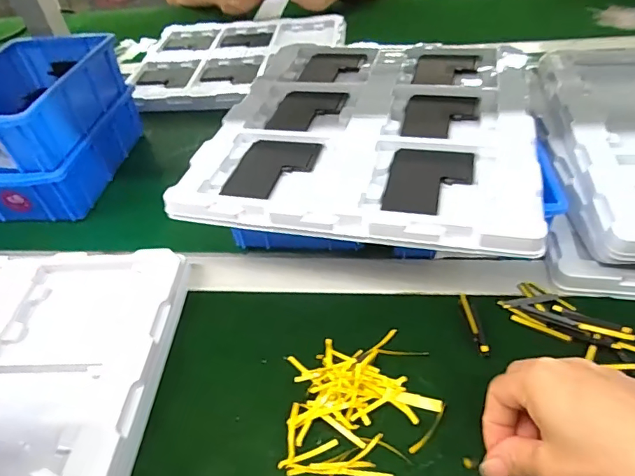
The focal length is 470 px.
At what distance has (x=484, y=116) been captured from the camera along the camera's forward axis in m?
0.424

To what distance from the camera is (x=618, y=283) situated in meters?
0.349

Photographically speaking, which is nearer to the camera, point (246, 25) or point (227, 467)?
point (227, 467)

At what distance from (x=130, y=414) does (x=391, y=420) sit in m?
0.169

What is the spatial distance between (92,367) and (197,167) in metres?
0.173

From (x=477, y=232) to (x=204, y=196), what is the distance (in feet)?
0.676

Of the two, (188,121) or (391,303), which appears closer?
(391,303)

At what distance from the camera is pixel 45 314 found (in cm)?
38.0

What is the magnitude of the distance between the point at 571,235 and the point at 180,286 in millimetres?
326

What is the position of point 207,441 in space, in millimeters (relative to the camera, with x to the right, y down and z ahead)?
(-71, 131, 302)

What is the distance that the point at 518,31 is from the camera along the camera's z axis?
92.2cm

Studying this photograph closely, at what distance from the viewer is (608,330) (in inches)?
12.95

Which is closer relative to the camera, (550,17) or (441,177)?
(441,177)

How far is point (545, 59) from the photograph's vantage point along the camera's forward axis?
549 millimetres

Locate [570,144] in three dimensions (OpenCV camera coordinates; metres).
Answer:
(0.228, -0.084, 0.423)

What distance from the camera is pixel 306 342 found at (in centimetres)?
35.3

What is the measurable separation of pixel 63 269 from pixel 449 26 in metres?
0.851

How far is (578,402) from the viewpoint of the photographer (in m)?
0.217

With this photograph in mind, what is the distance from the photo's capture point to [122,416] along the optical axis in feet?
0.979

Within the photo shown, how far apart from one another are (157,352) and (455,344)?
216 millimetres

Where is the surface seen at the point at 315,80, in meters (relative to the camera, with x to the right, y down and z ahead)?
(-0.002, -0.174, 0.519)

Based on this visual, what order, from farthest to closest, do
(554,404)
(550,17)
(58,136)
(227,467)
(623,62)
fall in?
(550,17)
(623,62)
(58,136)
(227,467)
(554,404)

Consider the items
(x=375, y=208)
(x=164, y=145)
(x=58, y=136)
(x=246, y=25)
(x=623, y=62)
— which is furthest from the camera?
(x=246, y=25)
